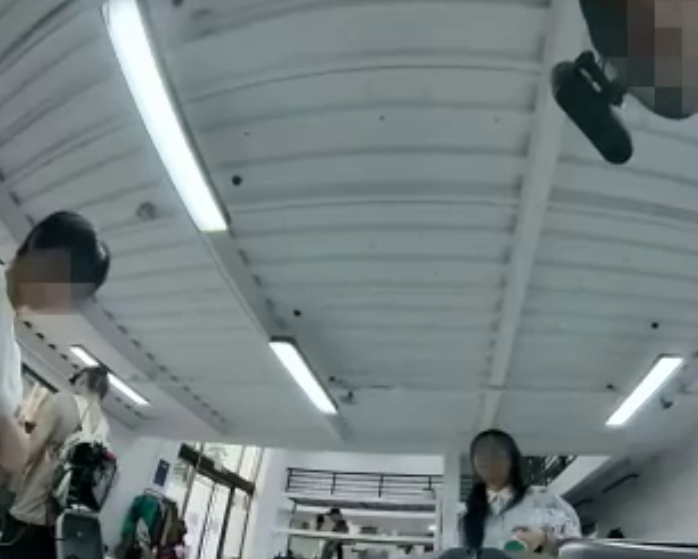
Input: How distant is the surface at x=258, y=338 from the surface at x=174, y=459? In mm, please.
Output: The distance is about 4386 mm.
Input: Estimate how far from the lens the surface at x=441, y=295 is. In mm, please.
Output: Roughly 2481 mm from the viewpoint.
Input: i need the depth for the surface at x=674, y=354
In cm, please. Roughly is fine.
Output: It's about 171 cm away.
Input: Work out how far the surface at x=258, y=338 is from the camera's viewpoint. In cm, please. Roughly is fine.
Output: That's 331 cm.
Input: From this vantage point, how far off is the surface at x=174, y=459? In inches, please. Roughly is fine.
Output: I'd say 231 in.
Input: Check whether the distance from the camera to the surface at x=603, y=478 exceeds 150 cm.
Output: yes
